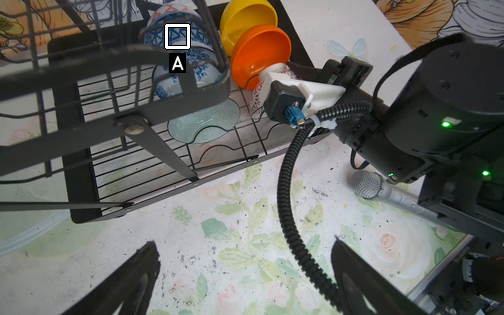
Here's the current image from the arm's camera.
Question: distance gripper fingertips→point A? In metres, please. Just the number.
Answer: 0.272

